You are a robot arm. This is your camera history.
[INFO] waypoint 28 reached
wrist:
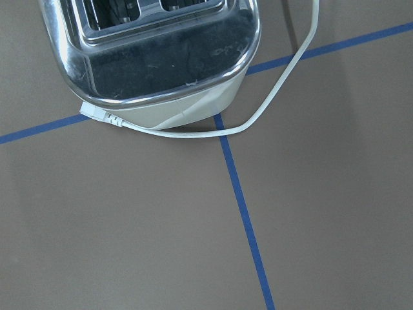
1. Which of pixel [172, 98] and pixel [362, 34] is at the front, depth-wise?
Pixel [172, 98]
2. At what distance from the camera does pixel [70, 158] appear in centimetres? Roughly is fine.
39 cm
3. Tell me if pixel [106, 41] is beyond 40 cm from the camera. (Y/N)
N
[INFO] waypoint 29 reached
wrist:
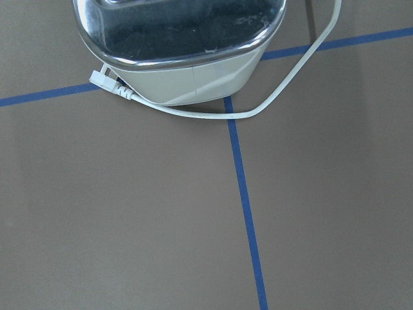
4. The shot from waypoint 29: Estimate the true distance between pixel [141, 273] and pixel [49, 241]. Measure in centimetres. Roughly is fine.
13 cm
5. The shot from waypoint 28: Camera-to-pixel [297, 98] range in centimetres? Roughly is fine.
39 cm
